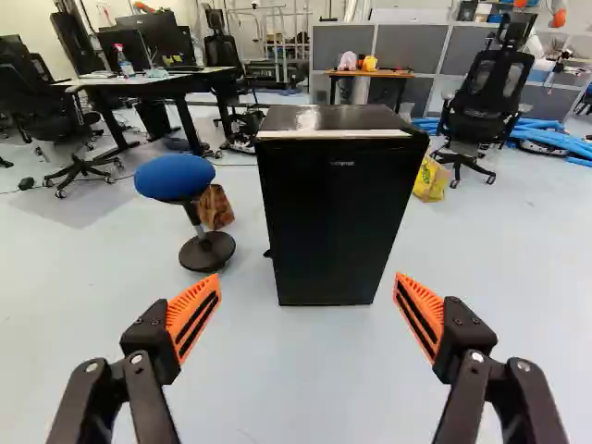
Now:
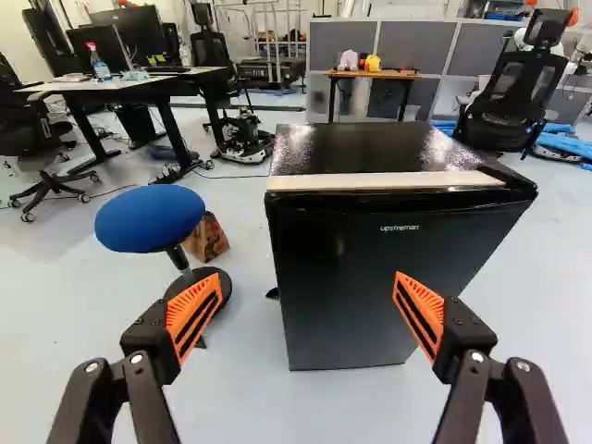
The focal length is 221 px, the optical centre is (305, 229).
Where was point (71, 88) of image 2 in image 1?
[101, 83]
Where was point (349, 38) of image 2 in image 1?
[348, 40]
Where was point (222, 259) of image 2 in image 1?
[228, 227]
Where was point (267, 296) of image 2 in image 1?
[264, 255]
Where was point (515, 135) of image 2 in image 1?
[493, 126]
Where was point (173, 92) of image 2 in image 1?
[188, 89]
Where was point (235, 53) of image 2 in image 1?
[244, 54]
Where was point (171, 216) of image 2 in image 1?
[190, 174]
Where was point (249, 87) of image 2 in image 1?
[256, 87]
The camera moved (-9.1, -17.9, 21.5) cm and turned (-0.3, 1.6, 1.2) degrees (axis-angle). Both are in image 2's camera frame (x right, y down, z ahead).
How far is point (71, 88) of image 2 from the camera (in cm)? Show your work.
Match in image 1: (101, 83)
Lens distortion: too large to triangulate
Depth by eye ≈ 129.9 cm
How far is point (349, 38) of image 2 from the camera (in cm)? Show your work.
Match in image 1: (348, 40)
Lens distortion: small
Corrected for the turn = (348, 40) rotated by (0.3, -1.6, -1.2) degrees = (338, 38)
Disparity in x = 338 − 349 = -11 px
Pixels from centre = 338 − 305 = 33 px
Depth = (focal length × move right − pixels from centre × move ahead) / disparity = (221 × (-9.1) − 33 × 21.5) / (-11) = (-2011.1 − 709.5) / (-11) = -2720.6 / (-11) = 247.3 cm
